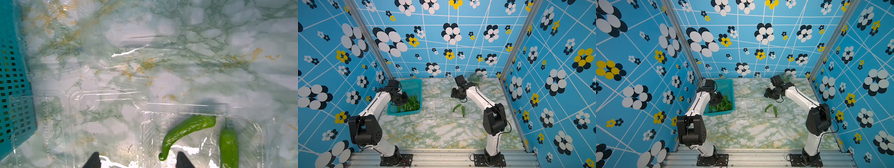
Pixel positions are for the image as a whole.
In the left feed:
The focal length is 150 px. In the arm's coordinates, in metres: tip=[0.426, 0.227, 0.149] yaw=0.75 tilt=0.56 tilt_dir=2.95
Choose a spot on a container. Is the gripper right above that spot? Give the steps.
Container: at (265, 148)
Spot straight below the gripper: (163, 112)
Gap right in the image ≈ 0.125 m
Gap up in the image ≈ -0.032 m
Image right, in the arm's axes = (cos(yaw), sin(yaw)) = (cos(0.75), sin(0.75)) = (0.732, 0.682)
Image up, in the arm's axes = (-sin(yaw), cos(yaw)) = (-0.682, 0.732)
Move = gap right * image right + gap up * image up = 0.125 * (0.732, 0.682) + (-0.032) * (-0.682, 0.732) = (0.113, 0.062) m
Target = tip + move = (0.426, 0.227) + (0.113, 0.062) = (0.539, 0.289) m
Distance to move = sqrt(0.113^2 + 0.062^2) = 0.129 m
Lined up (within 0.02 m)? 0.129 >= 0.02, so no
